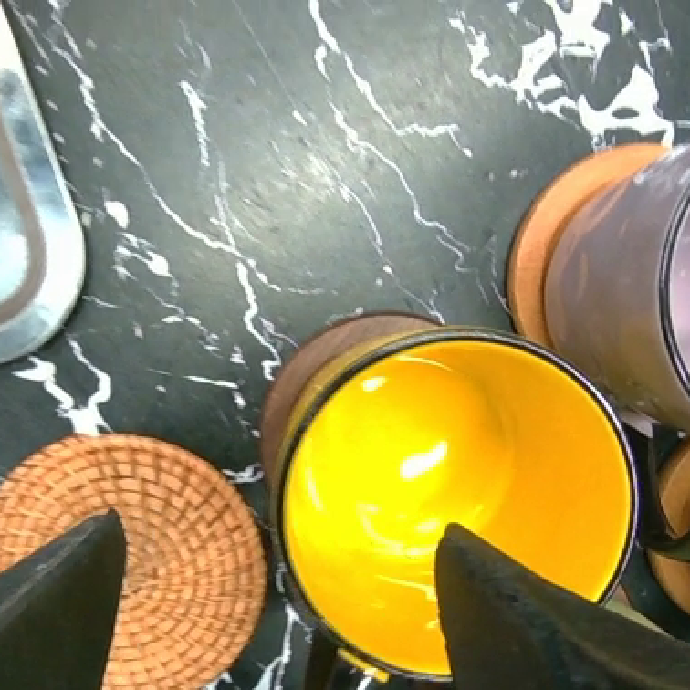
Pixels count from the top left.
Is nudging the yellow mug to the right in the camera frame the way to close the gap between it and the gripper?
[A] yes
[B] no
B
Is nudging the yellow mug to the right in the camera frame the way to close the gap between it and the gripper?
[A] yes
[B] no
B
